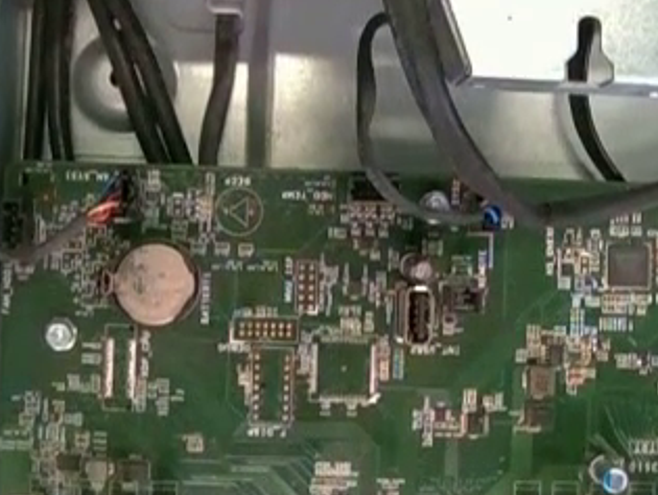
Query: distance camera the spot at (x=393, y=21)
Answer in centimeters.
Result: Roughly 14.5 centimeters
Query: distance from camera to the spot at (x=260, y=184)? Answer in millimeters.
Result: Roughly 212 millimeters
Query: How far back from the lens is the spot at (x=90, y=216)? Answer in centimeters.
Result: Roughly 18.9 centimeters
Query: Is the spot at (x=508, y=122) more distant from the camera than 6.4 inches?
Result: Yes
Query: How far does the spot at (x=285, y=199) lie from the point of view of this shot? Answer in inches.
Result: Roughly 8.4 inches
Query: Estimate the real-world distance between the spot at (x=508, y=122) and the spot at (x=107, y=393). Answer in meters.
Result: Roughly 0.130 meters
